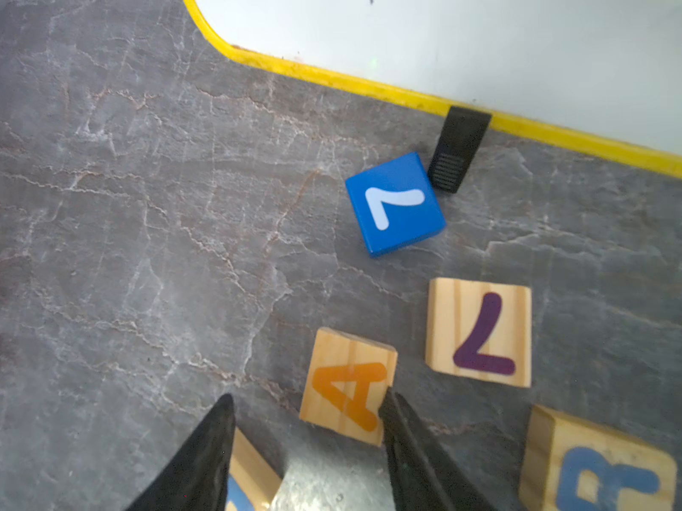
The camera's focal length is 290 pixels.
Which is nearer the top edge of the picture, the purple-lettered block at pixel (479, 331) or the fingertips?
the purple-lettered block at pixel (479, 331)
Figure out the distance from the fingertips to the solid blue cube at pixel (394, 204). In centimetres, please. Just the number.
7.5
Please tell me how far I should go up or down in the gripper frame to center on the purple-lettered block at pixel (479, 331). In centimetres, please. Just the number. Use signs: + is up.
2.3
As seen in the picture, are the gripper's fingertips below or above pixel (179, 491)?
above
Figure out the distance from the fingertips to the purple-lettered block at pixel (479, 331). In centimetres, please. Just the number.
6.2
